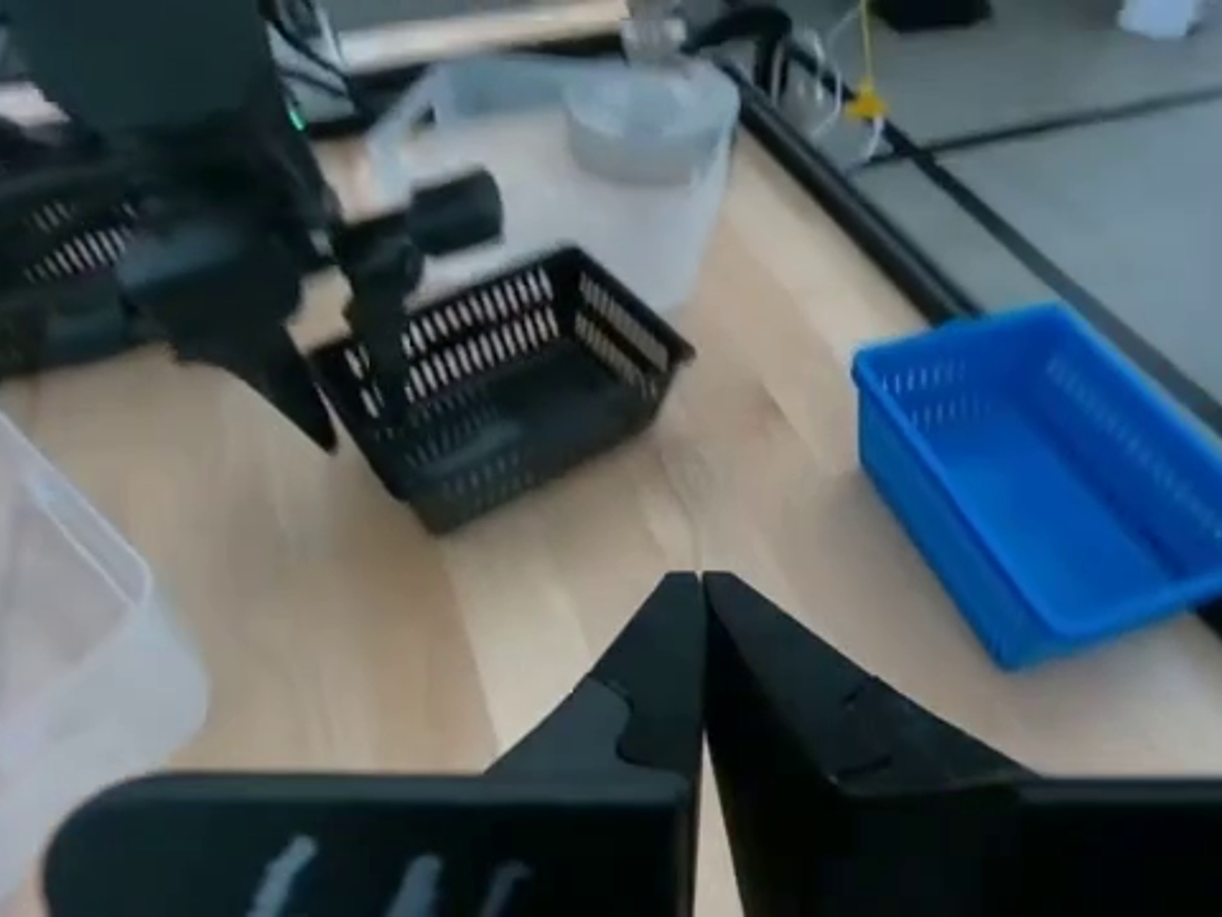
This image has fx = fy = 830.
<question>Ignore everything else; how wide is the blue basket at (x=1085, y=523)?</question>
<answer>11.8 cm</answer>
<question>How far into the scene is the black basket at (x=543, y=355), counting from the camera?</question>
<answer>45.9 cm</answer>
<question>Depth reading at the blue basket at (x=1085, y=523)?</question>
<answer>37.3 cm</answer>
